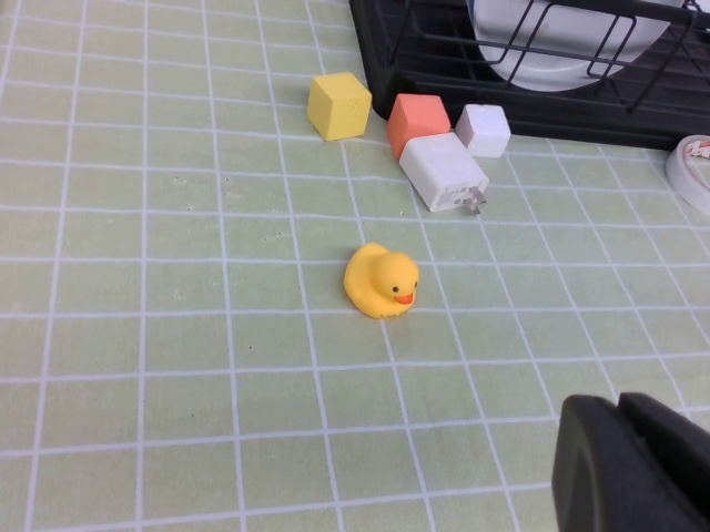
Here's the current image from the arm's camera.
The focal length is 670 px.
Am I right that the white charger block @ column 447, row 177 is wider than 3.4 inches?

no

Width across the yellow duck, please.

1.9 inches

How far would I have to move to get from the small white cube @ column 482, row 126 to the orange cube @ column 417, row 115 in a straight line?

2.3 inches

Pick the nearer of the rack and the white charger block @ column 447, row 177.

the white charger block

